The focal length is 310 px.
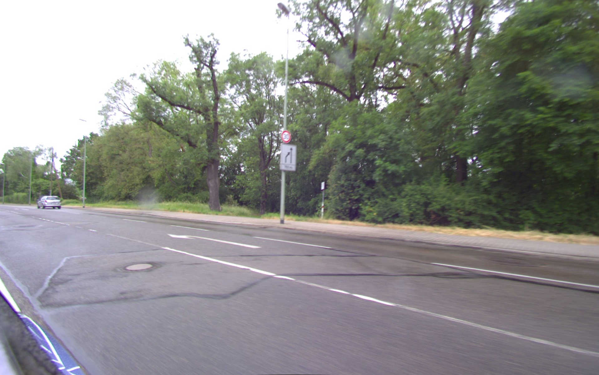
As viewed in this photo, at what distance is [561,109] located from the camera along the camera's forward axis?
947cm

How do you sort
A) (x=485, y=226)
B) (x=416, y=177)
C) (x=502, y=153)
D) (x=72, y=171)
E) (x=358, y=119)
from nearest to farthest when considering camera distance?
(x=502, y=153) < (x=485, y=226) < (x=416, y=177) < (x=358, y=119) < (x=72, y=171)

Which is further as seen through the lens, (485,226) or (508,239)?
(485,226)

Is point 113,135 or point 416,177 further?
point 113,135

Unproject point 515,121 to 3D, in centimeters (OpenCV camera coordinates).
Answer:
(737, -212, 1042)

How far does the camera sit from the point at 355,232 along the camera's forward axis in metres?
12.0

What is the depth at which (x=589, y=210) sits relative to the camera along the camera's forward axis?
41.0 feet

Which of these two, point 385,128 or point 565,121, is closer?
point 565,121

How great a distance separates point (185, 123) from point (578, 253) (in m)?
26.6

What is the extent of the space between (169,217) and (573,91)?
66.9ft

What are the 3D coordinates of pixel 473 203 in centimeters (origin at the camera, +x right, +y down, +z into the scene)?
(756, 69, 1316)

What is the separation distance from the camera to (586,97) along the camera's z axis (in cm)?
905

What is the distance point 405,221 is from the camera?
14.8m

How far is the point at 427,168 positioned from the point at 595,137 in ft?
22.4

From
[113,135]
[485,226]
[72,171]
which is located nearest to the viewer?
[485,226]

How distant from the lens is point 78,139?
6336 cm

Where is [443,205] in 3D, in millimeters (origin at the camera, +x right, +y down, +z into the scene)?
(6453, 806, 13511)

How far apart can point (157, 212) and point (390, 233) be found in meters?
19.3

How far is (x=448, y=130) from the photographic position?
15616 mm

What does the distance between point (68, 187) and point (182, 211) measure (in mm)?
57102

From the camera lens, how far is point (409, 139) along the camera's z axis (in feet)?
49.4

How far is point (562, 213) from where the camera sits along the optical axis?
12.6 meters

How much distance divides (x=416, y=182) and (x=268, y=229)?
6.98 metres
